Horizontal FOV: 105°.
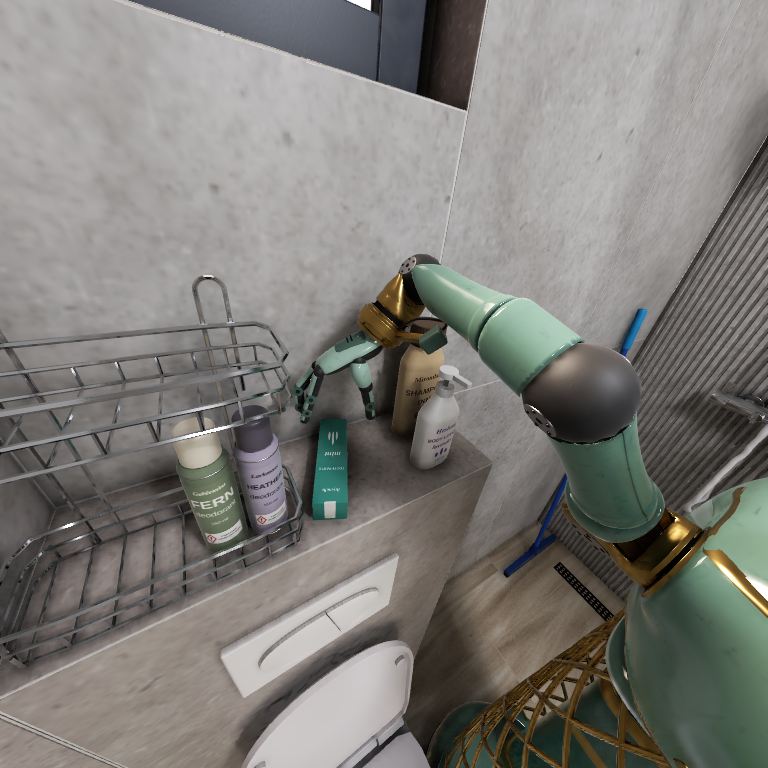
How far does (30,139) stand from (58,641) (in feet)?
1.405

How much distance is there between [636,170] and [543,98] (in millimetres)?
357

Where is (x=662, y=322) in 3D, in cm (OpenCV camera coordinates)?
(105.8, -23.4, 111.7)

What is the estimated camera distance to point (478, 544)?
1.420 metres

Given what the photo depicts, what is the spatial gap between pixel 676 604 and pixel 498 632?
55.07 inches

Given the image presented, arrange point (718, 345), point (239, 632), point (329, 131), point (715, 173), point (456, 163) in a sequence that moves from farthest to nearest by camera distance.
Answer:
point (718, 345), point (715, 173), point (456, 163), point (239, 632), point (329, 131)

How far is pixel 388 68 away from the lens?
39.3 centimetres

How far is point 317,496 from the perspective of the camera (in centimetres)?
38.2

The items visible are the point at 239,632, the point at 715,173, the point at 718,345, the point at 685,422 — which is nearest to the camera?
the point at 239,632

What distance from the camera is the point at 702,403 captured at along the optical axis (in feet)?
3.502

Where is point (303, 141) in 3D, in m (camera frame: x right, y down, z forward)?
(-0.086, -0.260, 0.316)

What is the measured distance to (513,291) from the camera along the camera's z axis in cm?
61.6

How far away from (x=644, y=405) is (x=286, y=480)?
1454 millimetres

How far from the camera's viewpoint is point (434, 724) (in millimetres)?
1051

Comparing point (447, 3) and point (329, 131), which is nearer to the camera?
point (329, 131)

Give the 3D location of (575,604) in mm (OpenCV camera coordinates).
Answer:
(926, 1066, 1422)

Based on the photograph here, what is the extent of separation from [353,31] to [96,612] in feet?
2.300

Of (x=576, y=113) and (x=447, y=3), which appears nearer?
(x=447, y=3)

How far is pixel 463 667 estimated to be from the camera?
1.189 metres

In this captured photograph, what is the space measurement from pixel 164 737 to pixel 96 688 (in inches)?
8.71

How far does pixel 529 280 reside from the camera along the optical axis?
62.4 centimetres

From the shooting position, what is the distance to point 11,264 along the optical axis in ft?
0.839

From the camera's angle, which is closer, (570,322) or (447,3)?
(447,3)
